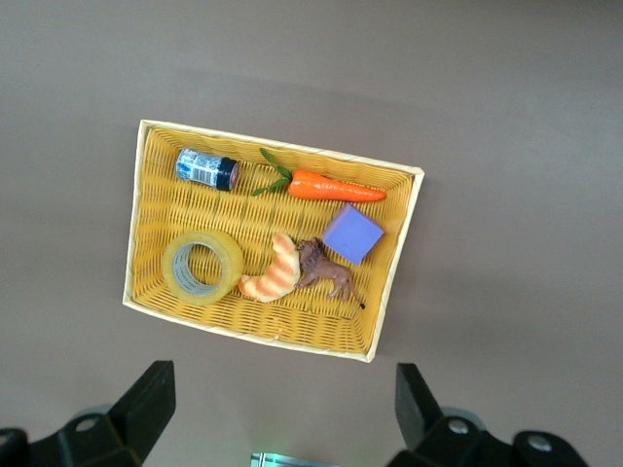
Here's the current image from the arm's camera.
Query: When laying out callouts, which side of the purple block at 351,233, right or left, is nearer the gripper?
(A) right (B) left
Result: B
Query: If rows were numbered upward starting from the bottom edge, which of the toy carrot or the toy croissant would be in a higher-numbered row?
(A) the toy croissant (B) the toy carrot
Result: B
